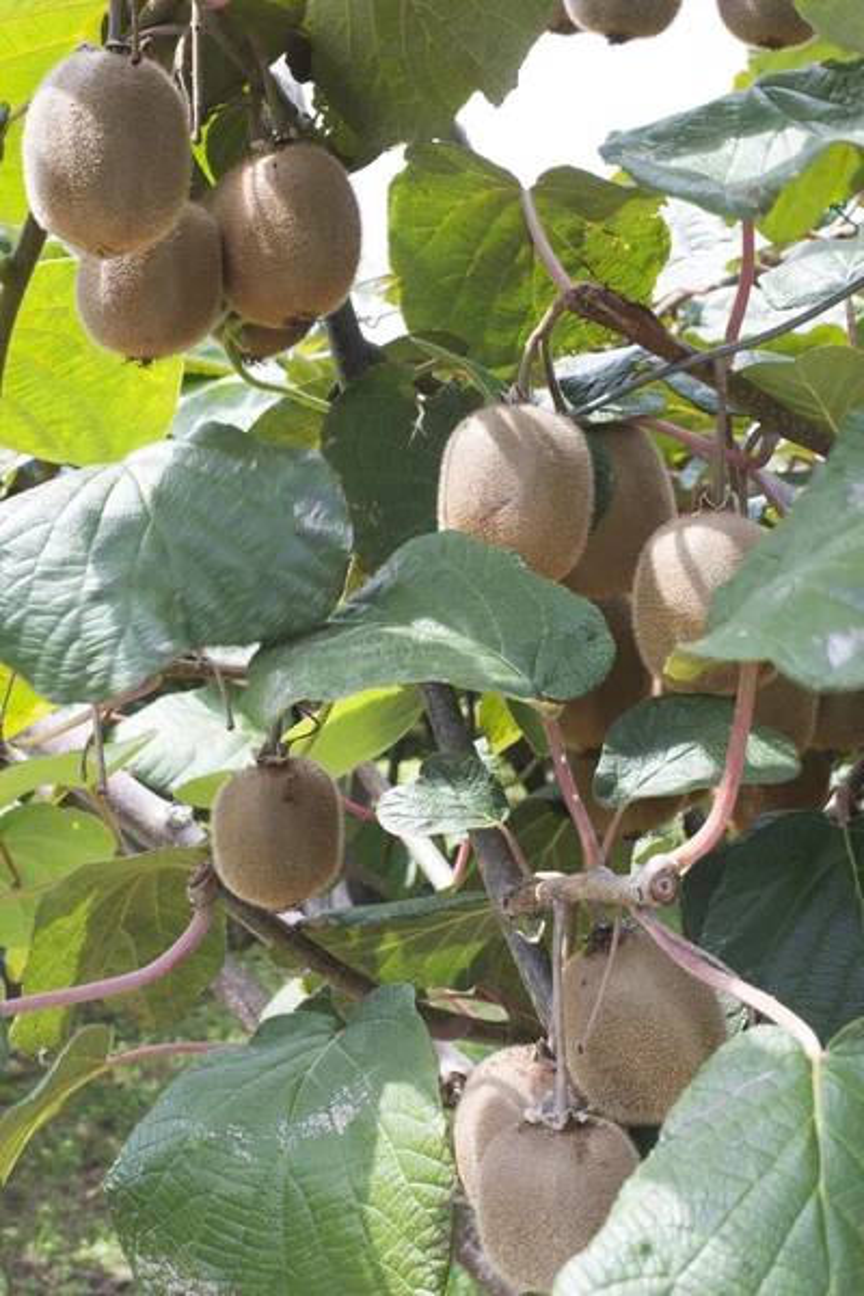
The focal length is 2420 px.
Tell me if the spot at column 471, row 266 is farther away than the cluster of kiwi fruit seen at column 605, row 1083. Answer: Yes
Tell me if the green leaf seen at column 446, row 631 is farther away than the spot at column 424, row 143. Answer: No
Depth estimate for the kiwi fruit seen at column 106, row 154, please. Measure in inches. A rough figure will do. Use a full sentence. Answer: The kiwi fruit seen at column 106, row 154 appears at a camera distance of 32 inches.
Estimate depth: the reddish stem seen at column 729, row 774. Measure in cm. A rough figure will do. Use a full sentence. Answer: The reddish stem seen at column 729, row 774 appears at a camera distance of 72 centimetres.
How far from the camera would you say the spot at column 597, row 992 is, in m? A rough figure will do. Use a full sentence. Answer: The camera sees the spot at column 597, row 992 at a depth of 0.77 metres.
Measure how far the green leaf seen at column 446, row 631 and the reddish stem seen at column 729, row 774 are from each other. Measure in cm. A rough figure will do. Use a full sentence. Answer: The Euclidean distance from the green leaf seen at column 446, row 631 to the reddish stem seen at column 729, row 774 measures 11 centimetres.
